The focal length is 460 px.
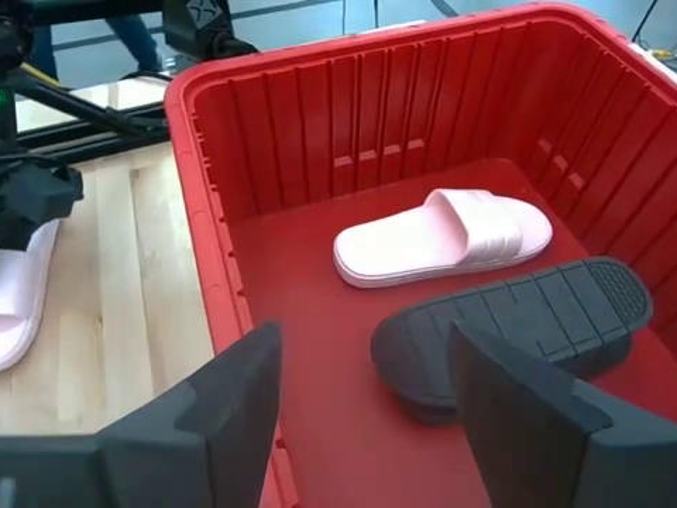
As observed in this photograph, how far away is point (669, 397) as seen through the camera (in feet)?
1.44

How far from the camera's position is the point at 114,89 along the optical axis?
741 mm

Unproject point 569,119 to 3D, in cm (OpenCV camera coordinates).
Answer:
(26.1, -15.2, 52.0)

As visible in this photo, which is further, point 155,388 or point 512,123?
point 512,123

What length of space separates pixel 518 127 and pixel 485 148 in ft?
0.16

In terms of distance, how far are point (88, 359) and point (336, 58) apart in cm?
39.9

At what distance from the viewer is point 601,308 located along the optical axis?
1.270 ft

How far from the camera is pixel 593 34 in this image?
1.509 ft

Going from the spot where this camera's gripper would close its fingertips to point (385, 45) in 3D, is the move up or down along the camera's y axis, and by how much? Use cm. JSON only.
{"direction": "up", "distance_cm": 22.7}

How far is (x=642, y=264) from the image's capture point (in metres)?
0.47

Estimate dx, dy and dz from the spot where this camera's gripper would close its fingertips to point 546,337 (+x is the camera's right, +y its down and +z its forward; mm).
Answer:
(164, 50, 272)

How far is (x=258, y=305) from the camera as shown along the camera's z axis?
502 millimetres

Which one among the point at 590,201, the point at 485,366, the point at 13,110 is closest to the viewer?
the point at 485,366

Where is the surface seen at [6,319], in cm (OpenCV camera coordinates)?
(-35.2, 7.0, 47.1)

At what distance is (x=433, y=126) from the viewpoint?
1.830 feet

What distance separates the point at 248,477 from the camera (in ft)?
0.25

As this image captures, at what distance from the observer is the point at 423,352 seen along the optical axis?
1.296 ft

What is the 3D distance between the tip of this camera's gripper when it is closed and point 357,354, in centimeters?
36.8

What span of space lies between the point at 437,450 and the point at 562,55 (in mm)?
434

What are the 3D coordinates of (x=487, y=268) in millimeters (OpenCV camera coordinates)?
(169, 17, 525)

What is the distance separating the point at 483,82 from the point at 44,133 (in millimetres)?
606

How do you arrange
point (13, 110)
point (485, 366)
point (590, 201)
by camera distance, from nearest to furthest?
1. point (485, 366)
2. point (13, 110)
3. point (590, 201)

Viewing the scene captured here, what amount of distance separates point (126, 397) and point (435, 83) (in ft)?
1.52

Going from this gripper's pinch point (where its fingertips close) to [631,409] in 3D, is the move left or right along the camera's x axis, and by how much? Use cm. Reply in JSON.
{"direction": "right", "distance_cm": 3.4}

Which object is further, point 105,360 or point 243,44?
point 243,44

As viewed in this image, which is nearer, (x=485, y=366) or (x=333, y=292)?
(x=485, y=366)

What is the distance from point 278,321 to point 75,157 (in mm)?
404
